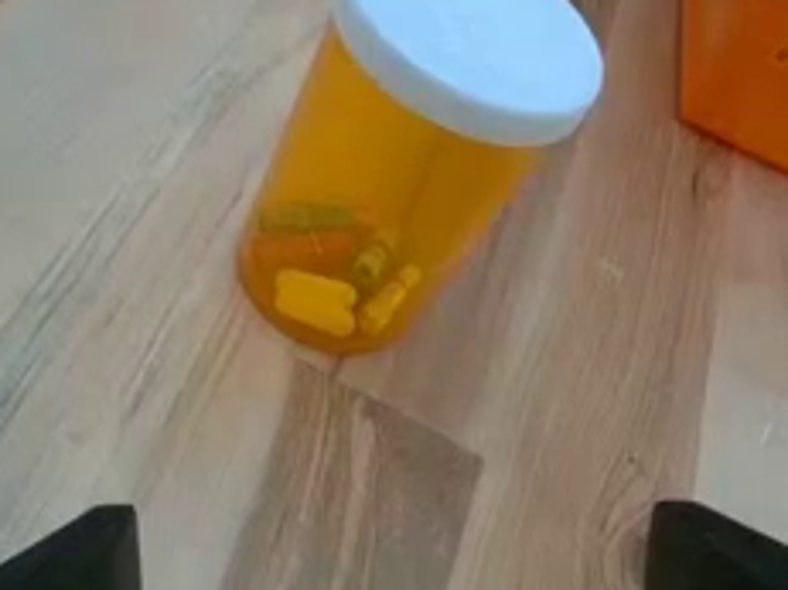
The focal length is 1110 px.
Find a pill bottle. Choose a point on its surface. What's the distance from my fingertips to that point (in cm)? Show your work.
Where the fingertips would meet: at (407, 556), depth ≈ 11.0 cm
Pill bottle: at (451, 83), depth ≈ 16.0 cm
Forward = object depth − fingertip depth = 16.0 − 11.0 = 5.0 cm
Right of the fingertips ≈ 1.1 cm
Down from the fingertips ≈ -6.0 cm
Distance = √(forward² + right² + down²) = √(5.0² + 1.1² + (-6.0)²) = 7.9 cm
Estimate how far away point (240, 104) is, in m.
0.25
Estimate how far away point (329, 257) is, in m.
0.20
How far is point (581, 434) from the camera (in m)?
0.22
